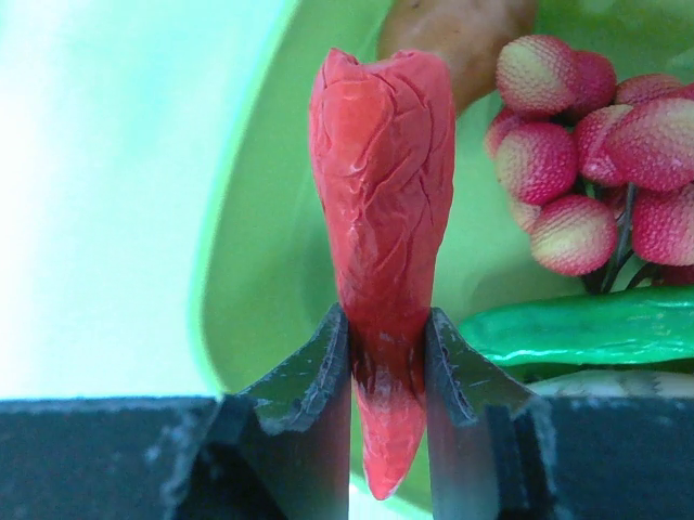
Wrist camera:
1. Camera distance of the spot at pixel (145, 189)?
Roughly 0.331 m from the viewpoint.
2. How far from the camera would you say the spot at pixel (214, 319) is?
About 0.234 m.
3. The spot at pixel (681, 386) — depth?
I'd estimate 0.219 m.
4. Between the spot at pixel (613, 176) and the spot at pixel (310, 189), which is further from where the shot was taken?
The spot at pixel (310, 189) sits farther back.
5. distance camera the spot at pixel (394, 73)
0.095 m or so.
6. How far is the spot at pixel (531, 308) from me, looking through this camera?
Its depth is about 0.232 m.
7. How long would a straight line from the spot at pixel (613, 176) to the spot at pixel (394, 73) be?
Around 0.148 m.
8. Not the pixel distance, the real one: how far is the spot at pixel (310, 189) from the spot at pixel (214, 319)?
My estimate is 0.098 m.
